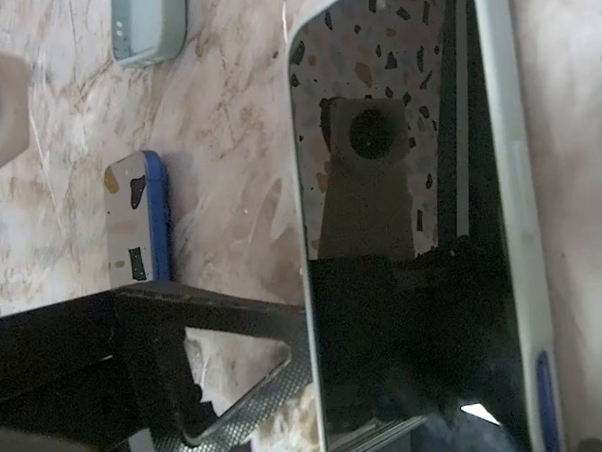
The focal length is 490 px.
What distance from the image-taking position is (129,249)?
0.274 meters

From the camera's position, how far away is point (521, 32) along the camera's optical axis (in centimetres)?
9.4

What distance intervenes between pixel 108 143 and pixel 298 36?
0.218 meters

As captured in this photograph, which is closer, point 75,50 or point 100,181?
point 100,181

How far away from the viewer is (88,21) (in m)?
0.357

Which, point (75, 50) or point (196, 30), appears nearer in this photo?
point (196, 30)

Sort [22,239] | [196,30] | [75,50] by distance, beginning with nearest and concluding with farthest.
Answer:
[196,30] → [75,50] → [22,239]

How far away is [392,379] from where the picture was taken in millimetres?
118

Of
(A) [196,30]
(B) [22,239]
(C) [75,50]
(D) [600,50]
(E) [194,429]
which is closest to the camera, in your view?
(D) [600,50]

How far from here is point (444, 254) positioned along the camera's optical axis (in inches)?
4.02

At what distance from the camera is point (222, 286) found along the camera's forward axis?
214 mm

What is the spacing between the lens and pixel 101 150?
0.340m

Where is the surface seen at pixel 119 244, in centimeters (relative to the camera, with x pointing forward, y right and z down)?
(28.8, -9.0, 0.8)

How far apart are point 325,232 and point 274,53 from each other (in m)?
0.071

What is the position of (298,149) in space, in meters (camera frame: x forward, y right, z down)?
(0.144, 0.001, -0.021)

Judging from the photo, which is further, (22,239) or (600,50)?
(22,239)

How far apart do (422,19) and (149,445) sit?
0.159 m

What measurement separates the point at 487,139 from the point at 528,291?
0.029 meters

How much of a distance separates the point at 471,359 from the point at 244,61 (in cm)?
13.7

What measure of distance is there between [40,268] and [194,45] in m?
0.342

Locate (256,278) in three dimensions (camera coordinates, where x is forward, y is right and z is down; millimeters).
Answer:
(190, -14, 18)

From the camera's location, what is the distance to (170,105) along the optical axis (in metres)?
0.250

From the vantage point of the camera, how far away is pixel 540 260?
0.092 meters
